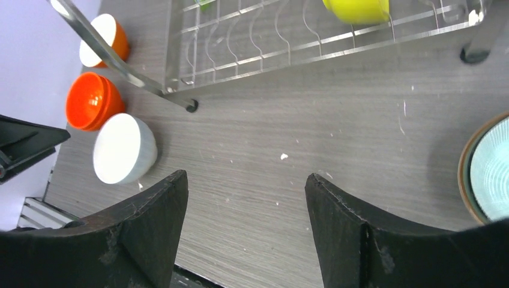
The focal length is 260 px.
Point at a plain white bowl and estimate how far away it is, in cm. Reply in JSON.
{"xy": [124, 148], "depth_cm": 41.6}
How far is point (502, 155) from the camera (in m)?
0.196
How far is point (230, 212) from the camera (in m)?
0.372
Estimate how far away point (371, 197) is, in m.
0.290
